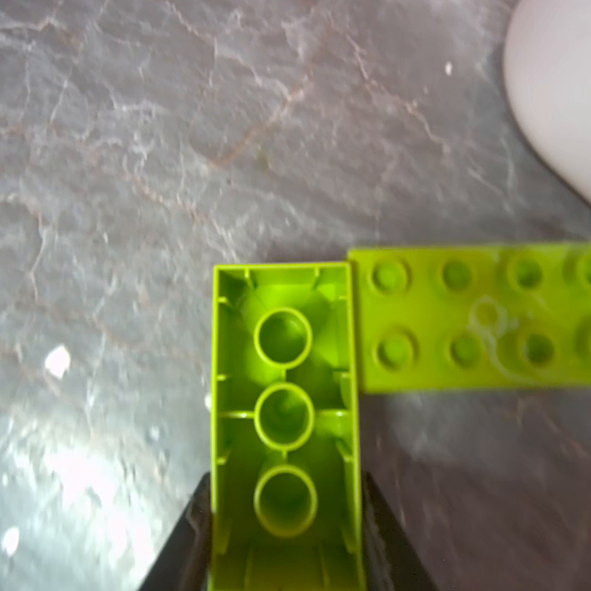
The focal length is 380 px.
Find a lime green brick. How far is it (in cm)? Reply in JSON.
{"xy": [490, 315], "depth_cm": 8.8}
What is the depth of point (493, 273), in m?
0.090
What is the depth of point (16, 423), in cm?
10.3
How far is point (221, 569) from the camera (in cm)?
8.0
